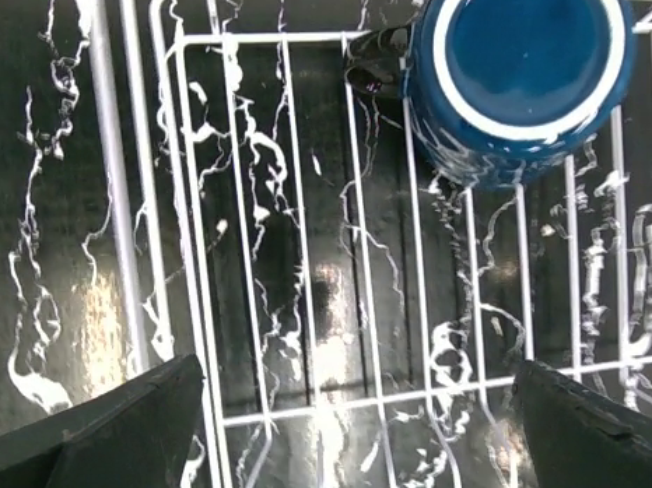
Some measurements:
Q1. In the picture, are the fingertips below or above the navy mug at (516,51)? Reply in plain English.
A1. The fingertips appear below the navy mug at (516,51) in the picture.

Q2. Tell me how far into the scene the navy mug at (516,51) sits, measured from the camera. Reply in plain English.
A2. The navy mug at (516,51) has a depth from the camera of 20.4cm.

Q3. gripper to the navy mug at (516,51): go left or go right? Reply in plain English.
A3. The lateral correction needed for the navy mug at (516,51) is to the right.

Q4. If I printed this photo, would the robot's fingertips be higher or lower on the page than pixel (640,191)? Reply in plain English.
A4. In the photo, the robot's fingertips appear lower than pixel (640,191).

